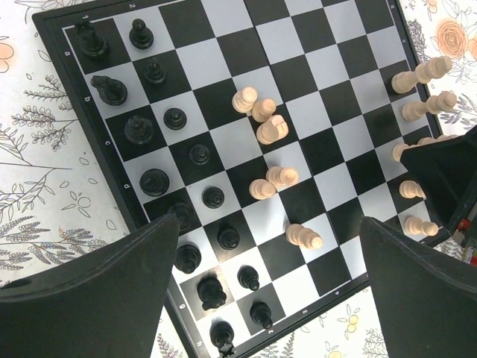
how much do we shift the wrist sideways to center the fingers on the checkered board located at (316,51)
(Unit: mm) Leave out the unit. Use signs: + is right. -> +36
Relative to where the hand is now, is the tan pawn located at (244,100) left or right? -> left
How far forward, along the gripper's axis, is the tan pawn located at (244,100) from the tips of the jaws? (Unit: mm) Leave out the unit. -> 105
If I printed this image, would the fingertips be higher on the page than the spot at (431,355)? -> yes
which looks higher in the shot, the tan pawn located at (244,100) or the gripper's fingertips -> the tan pawn located at (244,100)
